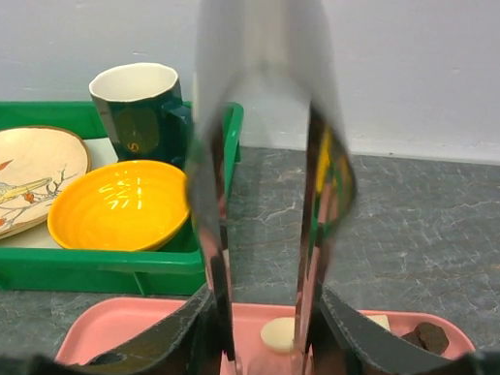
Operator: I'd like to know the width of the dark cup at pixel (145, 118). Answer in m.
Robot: 0.08
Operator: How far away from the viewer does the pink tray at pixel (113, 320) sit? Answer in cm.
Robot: 31
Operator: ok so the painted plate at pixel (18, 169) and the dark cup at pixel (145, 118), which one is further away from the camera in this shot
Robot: painted plate
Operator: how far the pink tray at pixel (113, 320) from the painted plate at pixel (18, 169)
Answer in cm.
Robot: 24
